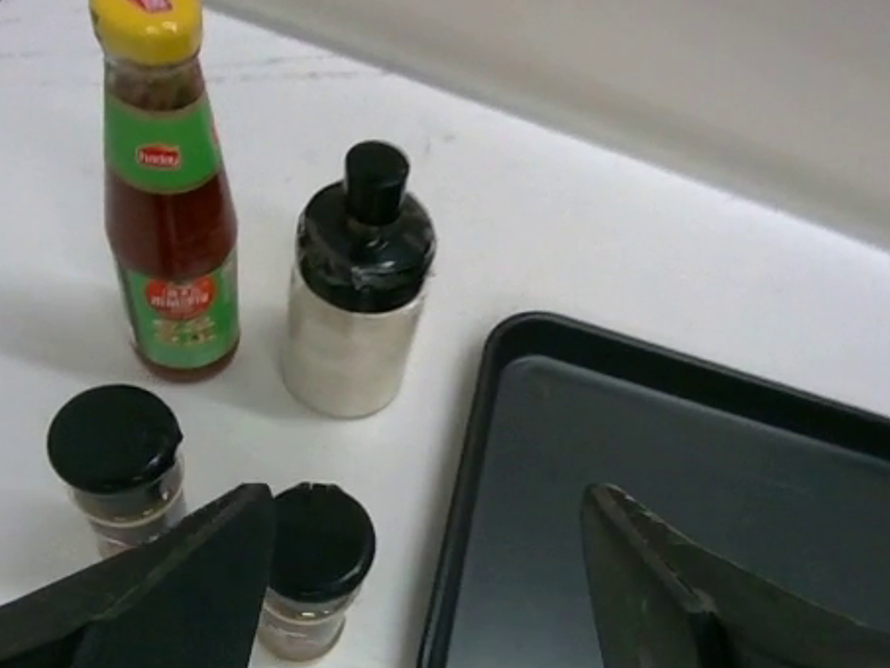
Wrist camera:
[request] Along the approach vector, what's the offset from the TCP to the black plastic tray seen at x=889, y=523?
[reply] Approx. 15.1 cm.
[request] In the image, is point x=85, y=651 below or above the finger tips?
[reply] Below.
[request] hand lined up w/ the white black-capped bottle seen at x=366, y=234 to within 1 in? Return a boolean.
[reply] False
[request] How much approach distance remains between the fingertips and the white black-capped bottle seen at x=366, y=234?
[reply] Approx. 16.8 cm.
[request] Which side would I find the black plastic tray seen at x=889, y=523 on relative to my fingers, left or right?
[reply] Right.
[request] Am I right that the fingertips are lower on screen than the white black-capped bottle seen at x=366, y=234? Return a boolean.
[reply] True.
